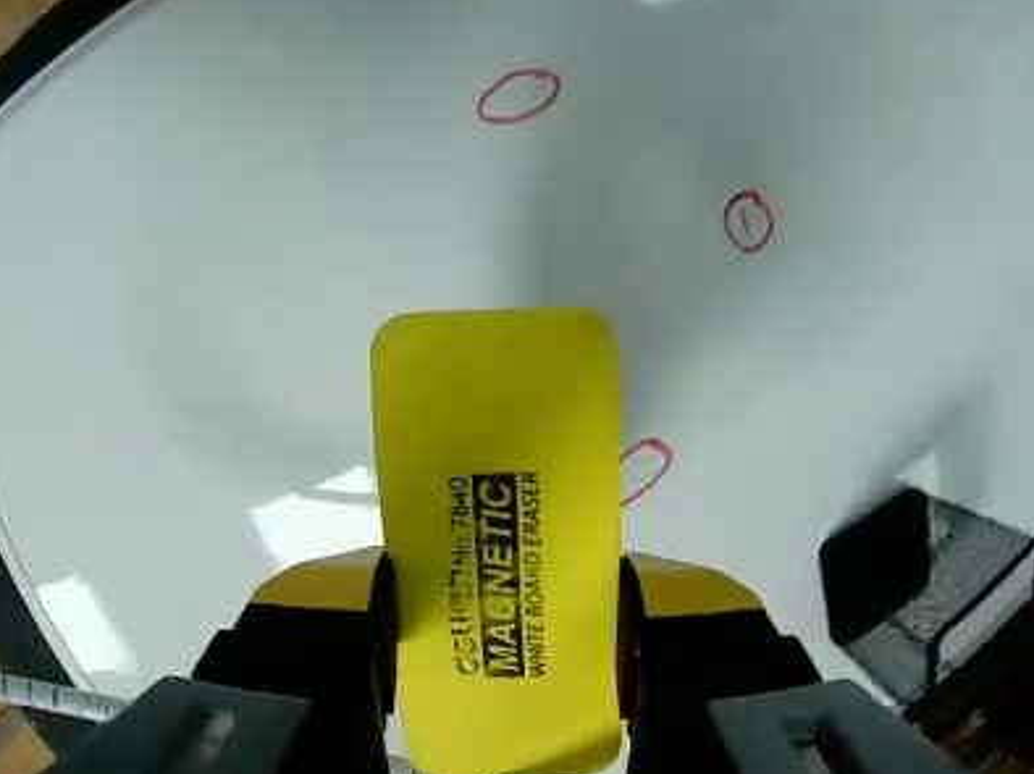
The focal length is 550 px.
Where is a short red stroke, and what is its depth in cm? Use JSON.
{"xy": [520, 95], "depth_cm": 22.0}
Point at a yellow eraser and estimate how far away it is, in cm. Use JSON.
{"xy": [497, 405], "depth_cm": 9.5}
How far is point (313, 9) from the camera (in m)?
0.217
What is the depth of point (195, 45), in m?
0.215
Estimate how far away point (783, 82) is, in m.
0.224
